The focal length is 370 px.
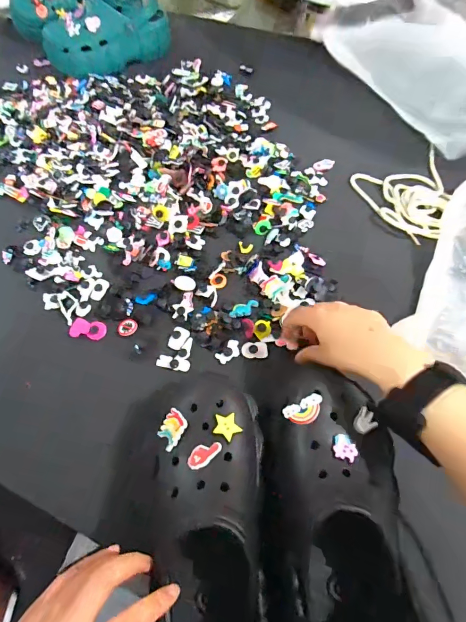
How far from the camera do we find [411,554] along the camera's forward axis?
14.53 inches

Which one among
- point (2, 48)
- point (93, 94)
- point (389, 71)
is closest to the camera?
point (389, 71)

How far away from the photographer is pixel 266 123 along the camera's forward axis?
679 millimetres

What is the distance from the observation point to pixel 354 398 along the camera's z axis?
365mm

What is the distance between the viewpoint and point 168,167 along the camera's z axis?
0.600 metres

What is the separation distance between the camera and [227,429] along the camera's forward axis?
1.109 ft

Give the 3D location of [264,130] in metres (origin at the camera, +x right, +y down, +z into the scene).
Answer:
(0.056, -0.327, 0.668)

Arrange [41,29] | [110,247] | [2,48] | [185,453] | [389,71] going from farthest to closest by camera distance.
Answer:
[2,48] > [41,29] > [389,71] > [110,247] > [185,453]

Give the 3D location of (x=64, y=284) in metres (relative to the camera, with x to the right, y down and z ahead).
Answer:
(-0.238, -0.037, 0.505)

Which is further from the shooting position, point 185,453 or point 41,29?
point 41,29

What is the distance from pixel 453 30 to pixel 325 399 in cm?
54.6

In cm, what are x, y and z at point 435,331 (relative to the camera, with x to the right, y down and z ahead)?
(24.8, 2.4, 47.0)

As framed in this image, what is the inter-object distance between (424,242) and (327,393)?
1.007 ft

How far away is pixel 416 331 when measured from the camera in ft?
1.562

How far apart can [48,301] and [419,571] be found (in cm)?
51.9

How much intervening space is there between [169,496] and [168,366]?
167 millimetres

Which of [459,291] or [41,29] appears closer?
[459,291]

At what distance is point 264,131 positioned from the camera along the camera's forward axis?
0.667 metres

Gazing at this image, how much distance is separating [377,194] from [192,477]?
501 mm

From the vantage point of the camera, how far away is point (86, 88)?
67.1cm

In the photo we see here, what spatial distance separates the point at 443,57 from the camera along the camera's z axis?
1.781 feet

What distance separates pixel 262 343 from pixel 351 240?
21.7cm

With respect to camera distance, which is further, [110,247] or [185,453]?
[110,247]
